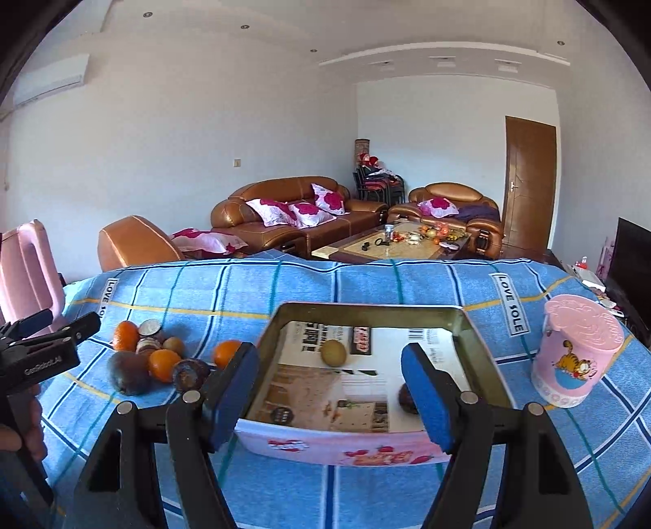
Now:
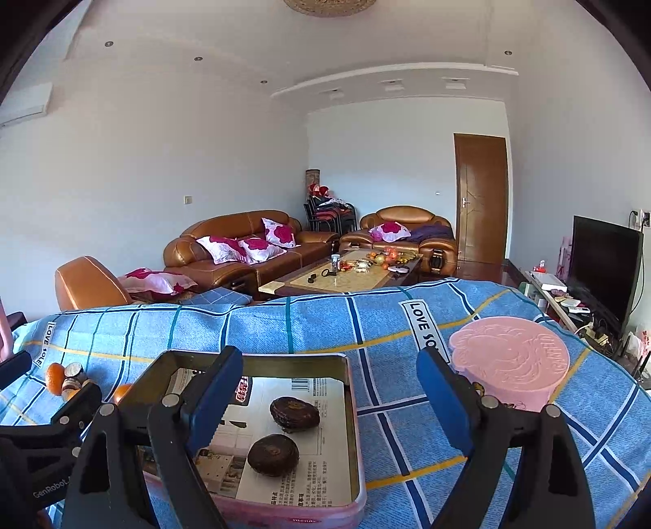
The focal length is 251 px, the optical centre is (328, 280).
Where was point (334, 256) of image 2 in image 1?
[387, 227]
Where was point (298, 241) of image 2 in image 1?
[347, 209]
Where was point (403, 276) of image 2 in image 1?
[453, 253]
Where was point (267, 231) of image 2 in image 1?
[316, 197]
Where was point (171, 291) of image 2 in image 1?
[224, 251]
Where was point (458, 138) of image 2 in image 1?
[509, 121]
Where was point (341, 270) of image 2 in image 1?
[393, 240]
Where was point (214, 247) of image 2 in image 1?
[264, 210]
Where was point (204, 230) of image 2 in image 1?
[254, 192]
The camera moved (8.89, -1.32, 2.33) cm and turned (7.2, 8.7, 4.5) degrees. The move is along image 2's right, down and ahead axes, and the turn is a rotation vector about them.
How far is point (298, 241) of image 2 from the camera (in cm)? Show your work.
Same point in image 1: (347, 209)
Lens distortion: small
With the camera's turn undone = (347, 209) rotated by (-7.2, -8.7, -4.5) degrees = (305, 242)
Parallax in x = 305 - 298 = 7 px, too small to triangulate
Estimated depth ≈ 327.8 cm
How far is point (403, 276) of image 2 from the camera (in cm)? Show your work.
Same point in image 1: (453, 253)
Lens distortion: too large to triangulate
Estimated depth ≈ 164.8 cm
